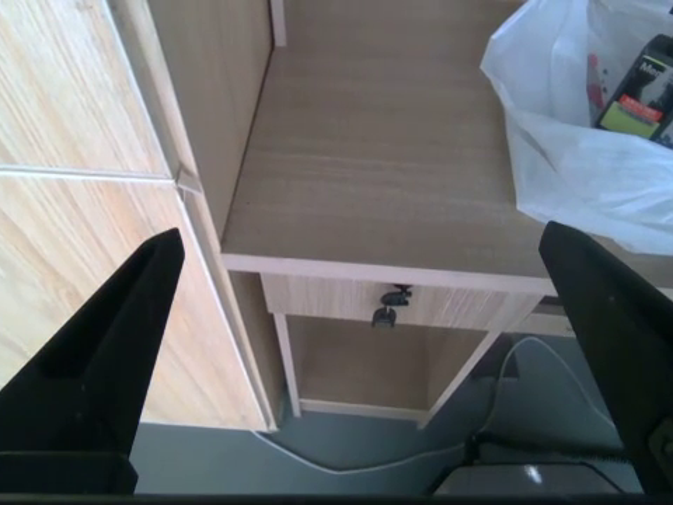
The z-distance from the camera to the bag at <610, 140> is 38 cm.
The estimated depth of pixel <546, 373> from the camera is 107 cm.
The image puts pixel <114, 104> at a depth of 27 cm.
From where the picture was taken, pixel <34, 227> is about 37 cm away.
